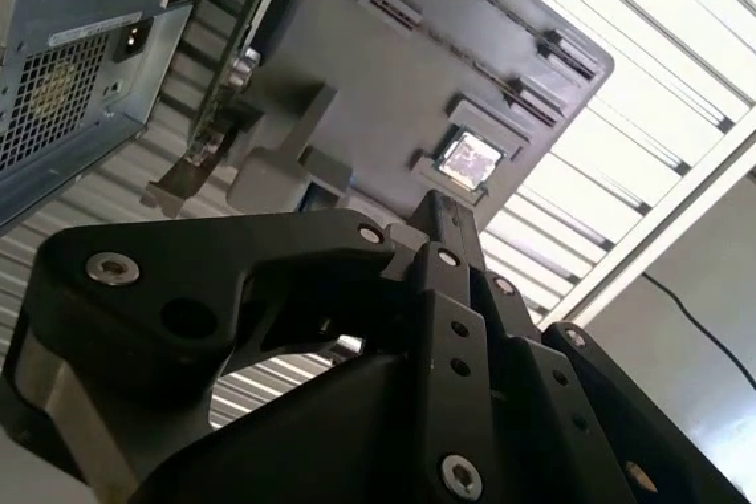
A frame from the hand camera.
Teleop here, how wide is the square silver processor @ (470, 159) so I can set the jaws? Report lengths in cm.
Approximately 3.4 centimeters

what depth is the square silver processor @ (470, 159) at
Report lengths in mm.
Approximately 353 millimeters

